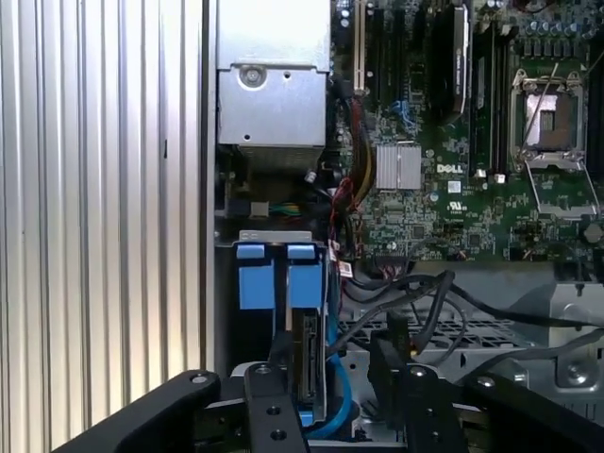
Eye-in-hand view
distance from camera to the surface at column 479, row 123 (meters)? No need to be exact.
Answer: About 0.36 m.
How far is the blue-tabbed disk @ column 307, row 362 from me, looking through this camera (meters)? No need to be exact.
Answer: About 0.24 m.
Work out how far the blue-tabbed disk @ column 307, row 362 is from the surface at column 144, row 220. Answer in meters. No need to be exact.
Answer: About 0.23 m.
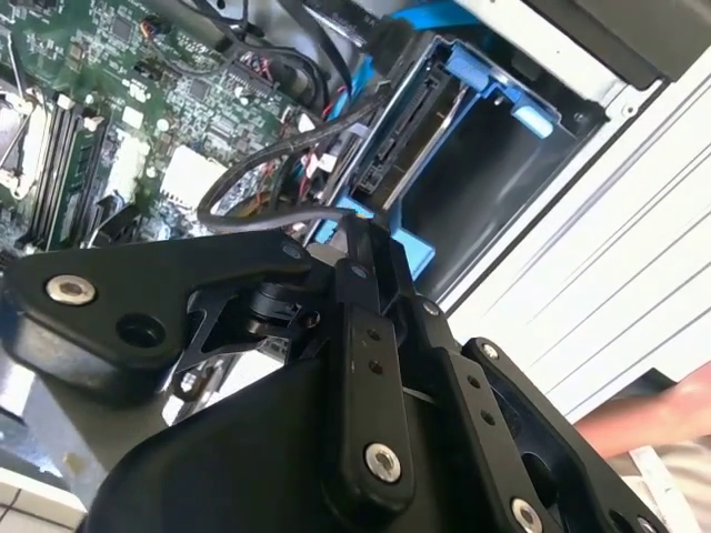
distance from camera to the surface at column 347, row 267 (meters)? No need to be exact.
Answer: About 0.13 m.
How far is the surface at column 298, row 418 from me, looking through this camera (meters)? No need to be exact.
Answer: About 0.08 m.
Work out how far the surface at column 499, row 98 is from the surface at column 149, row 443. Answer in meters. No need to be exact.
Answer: About 0.19 m.
